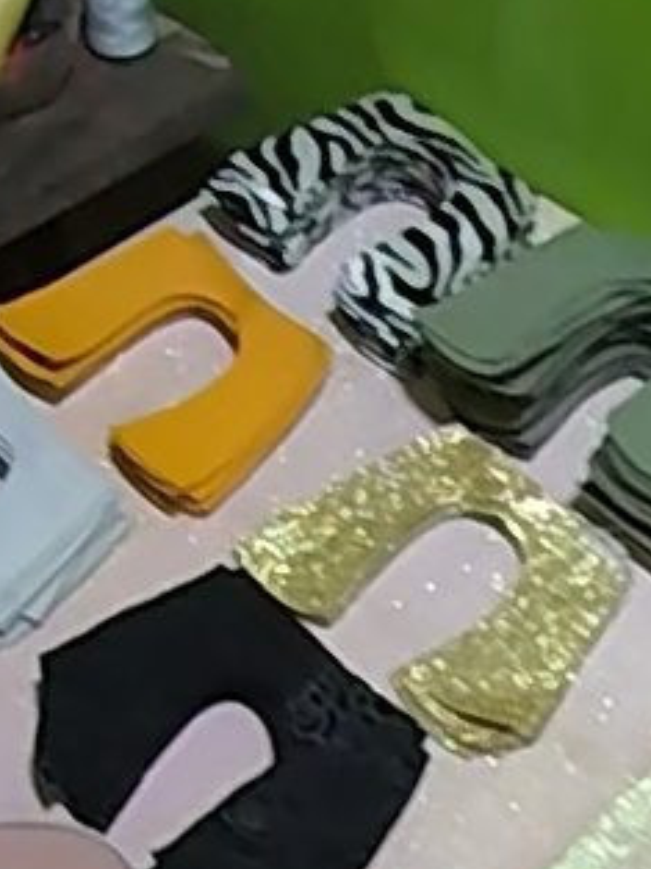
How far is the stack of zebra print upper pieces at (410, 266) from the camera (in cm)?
86.5
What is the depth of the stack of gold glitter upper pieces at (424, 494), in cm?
72.5
